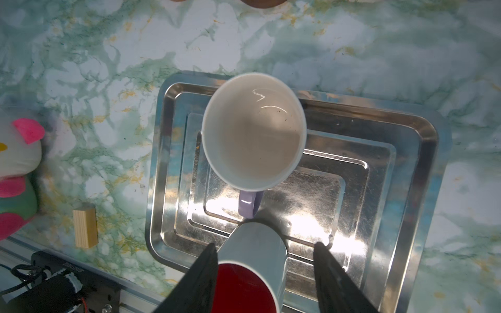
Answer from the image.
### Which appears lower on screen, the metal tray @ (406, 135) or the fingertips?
The fingertips

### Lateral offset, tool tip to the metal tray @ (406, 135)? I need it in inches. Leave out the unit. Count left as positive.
-6

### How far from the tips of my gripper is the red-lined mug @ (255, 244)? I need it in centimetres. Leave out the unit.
9

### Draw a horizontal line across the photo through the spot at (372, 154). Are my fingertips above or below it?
Below

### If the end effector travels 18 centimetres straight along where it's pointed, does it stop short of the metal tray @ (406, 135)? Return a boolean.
False

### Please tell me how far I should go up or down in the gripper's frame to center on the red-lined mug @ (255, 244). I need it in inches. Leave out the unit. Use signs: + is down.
3

